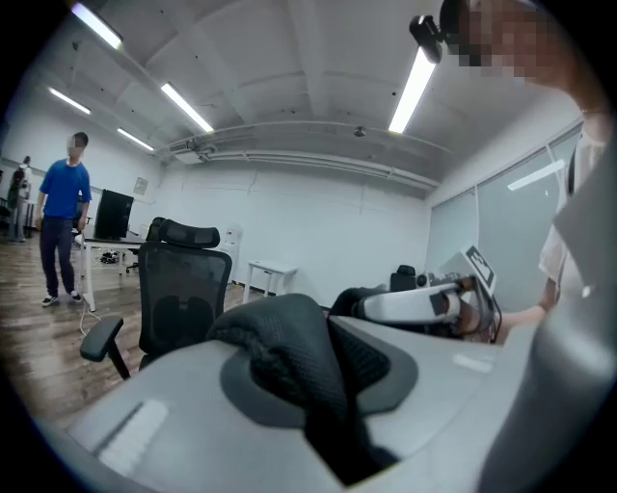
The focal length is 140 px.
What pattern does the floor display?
The floor displays a wood-grain plank pattern in brown tones.
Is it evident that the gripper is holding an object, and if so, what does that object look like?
It is not evident that the gripper is holding any object, as no clear grasp can be seen.
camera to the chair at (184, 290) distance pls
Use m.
0.61
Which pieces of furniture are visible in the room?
Office chairs and white tables.
